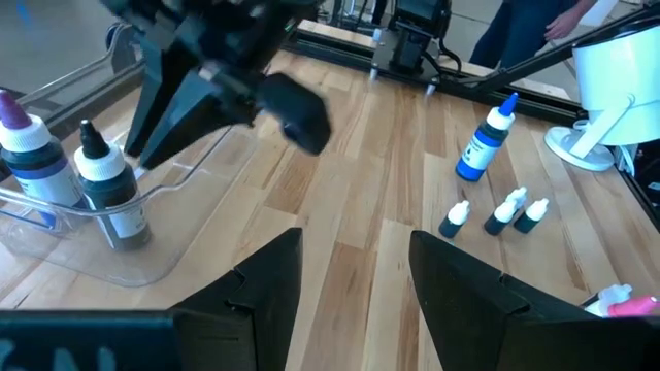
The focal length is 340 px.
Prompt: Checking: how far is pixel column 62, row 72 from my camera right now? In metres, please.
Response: Around 1.954 m.

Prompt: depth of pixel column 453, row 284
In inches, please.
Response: Around 3.1 in.

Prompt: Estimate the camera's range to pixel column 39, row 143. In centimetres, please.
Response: Around 21.2 cm.

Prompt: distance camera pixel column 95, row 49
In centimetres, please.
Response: Around 219.9 cm.

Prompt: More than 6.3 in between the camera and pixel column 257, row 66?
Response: Yes.

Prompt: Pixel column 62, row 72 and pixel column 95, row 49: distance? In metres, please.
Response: Around 0.341 m.

